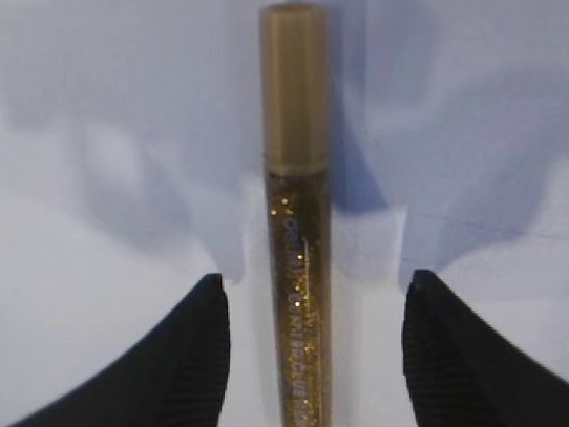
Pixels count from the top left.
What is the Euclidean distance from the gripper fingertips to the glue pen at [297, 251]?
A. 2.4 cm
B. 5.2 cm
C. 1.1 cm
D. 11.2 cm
C
